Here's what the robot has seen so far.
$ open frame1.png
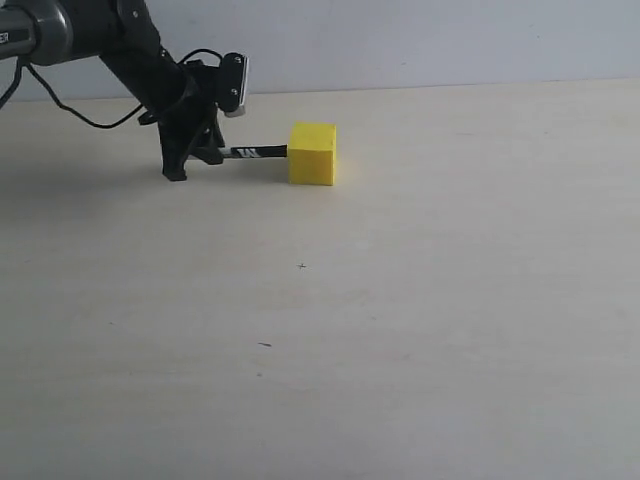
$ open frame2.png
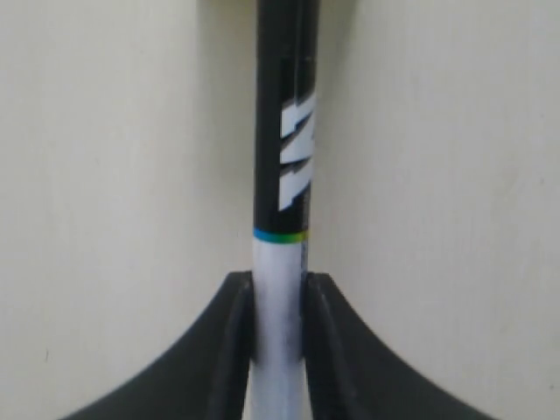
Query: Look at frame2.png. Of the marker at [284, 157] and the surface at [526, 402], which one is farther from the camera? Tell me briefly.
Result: The surface at [526, 402], I'd say.
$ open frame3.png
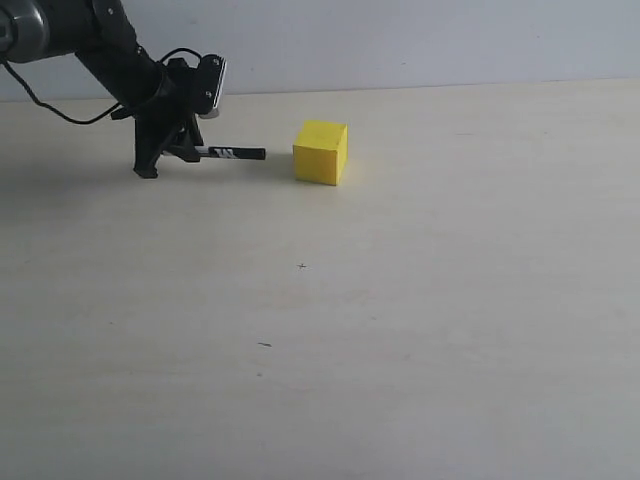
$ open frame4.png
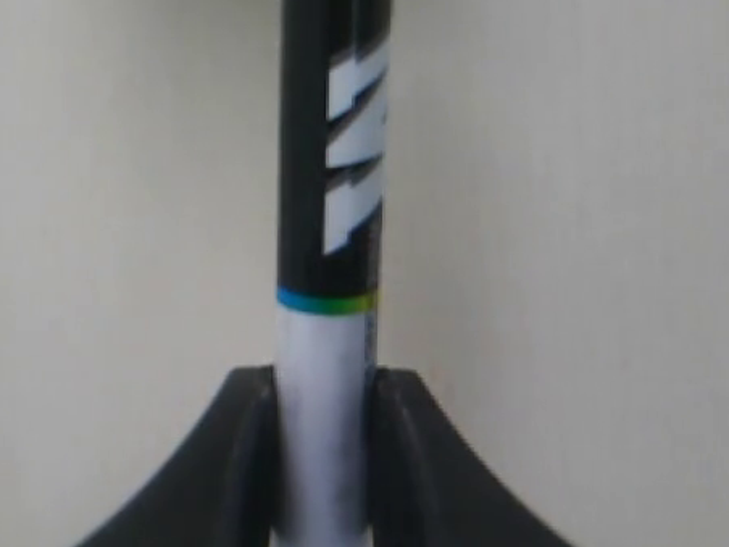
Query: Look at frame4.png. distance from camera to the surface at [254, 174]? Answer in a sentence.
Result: Its depth is about 0.160 m.
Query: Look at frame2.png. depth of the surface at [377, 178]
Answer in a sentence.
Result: The surface at [377, 178] sits about 0.146 m away.
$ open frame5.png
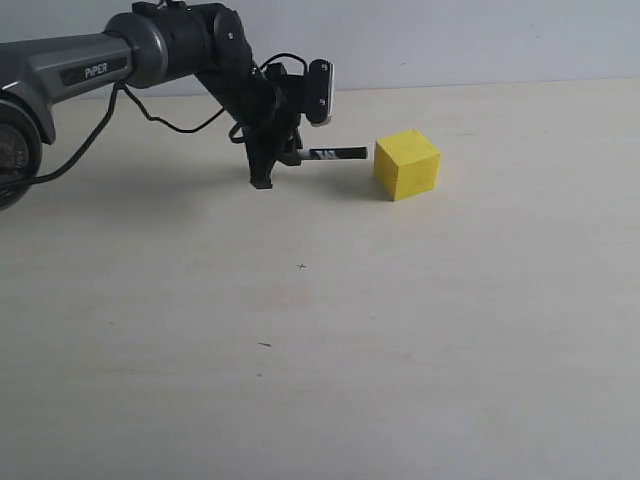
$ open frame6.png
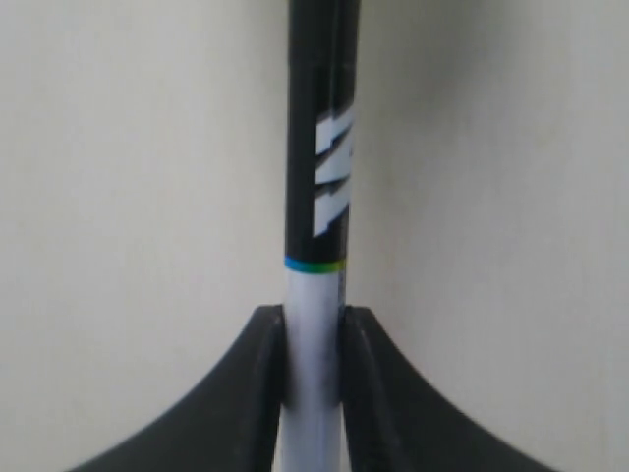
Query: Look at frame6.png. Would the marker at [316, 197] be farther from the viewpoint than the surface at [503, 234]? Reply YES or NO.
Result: NO
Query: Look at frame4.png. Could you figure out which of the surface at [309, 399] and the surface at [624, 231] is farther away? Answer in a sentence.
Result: The surface at [624, 231] is the more distant one.
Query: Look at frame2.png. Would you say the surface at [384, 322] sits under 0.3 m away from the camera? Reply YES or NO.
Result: YES
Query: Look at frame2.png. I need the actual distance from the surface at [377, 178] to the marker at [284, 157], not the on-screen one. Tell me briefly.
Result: Estimated: 0.062 m.
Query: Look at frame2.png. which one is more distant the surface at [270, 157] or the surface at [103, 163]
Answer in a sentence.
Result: The surface at [103, 163] is deeper.
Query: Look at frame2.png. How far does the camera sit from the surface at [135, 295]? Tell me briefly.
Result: Around 0.187 m.
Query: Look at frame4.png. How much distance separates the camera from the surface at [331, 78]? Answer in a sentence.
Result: I'd say 0.090 m.
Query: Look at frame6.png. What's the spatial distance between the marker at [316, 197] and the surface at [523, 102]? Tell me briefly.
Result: Just about 0.072 m.
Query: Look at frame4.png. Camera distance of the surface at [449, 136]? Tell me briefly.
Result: About 0.147 m from the camera.
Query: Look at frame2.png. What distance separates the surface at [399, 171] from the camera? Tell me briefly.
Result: 0.144 m from the camera.
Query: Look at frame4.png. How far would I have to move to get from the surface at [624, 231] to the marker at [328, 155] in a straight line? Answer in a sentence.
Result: My estimate is 0.070 m.
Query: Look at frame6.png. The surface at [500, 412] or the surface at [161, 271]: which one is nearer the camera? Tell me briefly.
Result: the surface at [500, 412]
